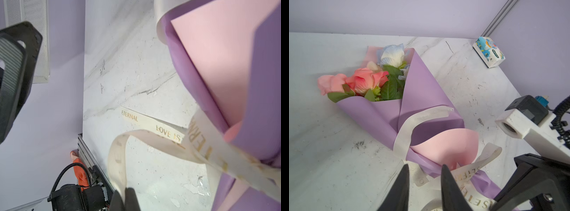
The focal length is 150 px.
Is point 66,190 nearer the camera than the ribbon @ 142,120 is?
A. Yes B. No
B.

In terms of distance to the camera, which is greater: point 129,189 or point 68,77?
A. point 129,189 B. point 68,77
B.

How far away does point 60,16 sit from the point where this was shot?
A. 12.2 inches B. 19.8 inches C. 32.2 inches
B.

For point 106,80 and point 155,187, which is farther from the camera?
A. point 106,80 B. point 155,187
A.

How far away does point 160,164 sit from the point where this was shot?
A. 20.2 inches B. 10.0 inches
B.

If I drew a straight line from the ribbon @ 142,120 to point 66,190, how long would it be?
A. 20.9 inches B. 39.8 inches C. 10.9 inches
C.

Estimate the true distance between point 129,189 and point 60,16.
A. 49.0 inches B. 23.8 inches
B.

